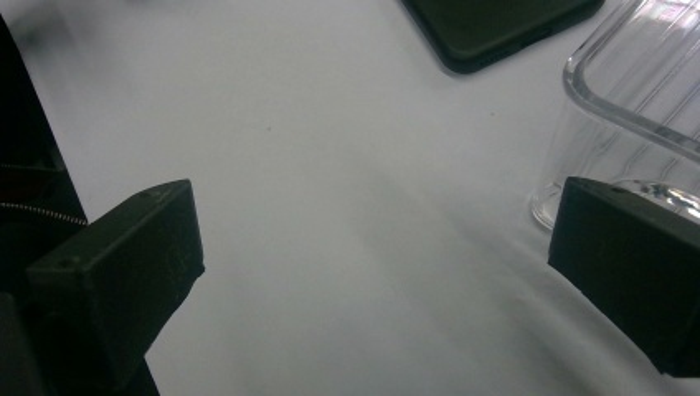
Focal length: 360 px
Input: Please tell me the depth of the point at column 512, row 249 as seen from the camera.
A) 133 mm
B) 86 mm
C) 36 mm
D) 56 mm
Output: A) 133 mm
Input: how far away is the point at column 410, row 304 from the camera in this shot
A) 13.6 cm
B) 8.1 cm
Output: A) 13.6 cm
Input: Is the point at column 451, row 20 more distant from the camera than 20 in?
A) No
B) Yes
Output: A) No
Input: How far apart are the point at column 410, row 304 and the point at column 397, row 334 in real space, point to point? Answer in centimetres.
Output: 1.2 cm
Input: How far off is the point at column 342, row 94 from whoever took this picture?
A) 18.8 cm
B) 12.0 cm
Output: A) 18.8 cm
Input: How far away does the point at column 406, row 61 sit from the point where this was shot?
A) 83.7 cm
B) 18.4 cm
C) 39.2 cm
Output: B) 18.4 cm
